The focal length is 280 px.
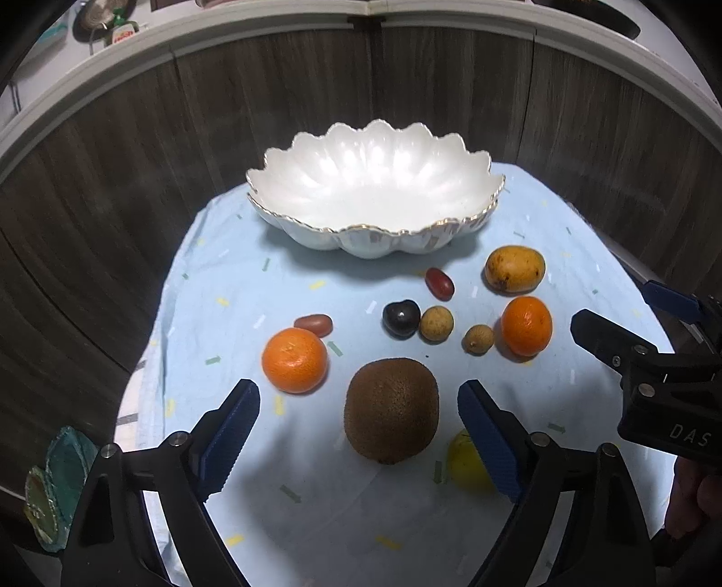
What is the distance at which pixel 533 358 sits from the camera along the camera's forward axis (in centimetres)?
19.2

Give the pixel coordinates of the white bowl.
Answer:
(374, 225)

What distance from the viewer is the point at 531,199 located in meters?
0.33

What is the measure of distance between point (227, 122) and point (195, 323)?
387 millimetres

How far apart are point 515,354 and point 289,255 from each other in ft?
0.76

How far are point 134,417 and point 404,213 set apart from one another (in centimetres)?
35.3

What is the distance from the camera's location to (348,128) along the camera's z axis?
35.6 centimetres

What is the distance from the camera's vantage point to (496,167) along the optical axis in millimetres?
398

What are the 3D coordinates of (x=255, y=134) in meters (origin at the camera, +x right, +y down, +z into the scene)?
(-0.198, -0.332, 0.432)

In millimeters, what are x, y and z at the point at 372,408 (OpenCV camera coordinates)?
(8, 52, 137)

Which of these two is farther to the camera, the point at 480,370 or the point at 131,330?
the point at 131,330

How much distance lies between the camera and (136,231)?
0.36 metres

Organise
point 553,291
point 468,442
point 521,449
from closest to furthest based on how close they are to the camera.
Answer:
point 521,449 → point 468,442 → point 553,291

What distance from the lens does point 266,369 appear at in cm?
17.3

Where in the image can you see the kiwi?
(391, 410)

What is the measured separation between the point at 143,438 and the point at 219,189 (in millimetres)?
453

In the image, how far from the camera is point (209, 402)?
181 mm

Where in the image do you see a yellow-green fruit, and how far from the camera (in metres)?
[465,460], 0.124 metres

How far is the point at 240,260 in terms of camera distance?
0.905 feet
